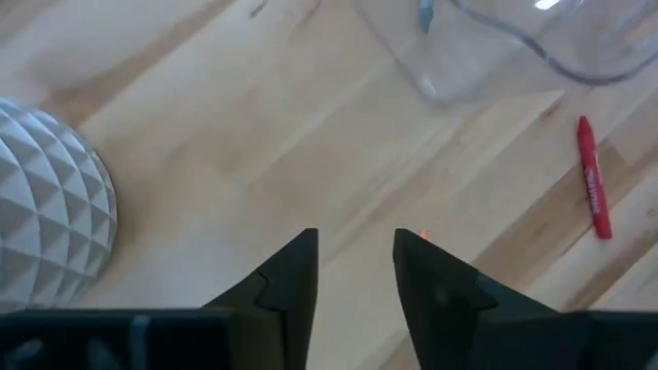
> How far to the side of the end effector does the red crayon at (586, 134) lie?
165 mm right or so.
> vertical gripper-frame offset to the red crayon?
Just 13 mm up.
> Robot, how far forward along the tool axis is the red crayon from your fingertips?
About 130 mm.
